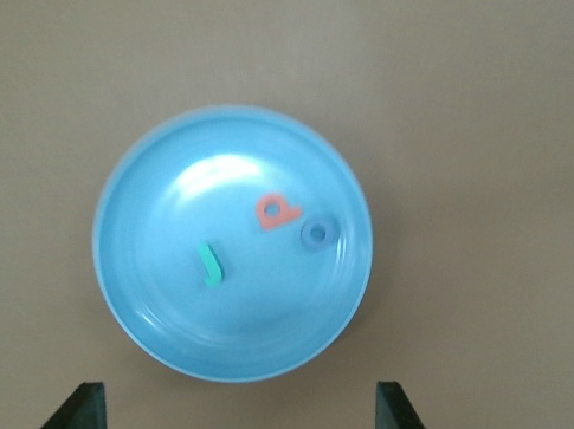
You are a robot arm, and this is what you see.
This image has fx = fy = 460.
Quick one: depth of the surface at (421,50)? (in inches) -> 13.6 inches.
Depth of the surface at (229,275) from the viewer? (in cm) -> 34.5 centimeters.
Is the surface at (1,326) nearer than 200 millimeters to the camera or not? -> No.
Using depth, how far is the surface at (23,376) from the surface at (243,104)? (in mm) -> 273 millimeters.
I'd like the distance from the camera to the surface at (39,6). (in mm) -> 322 millimeters.
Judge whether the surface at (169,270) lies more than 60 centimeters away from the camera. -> No.
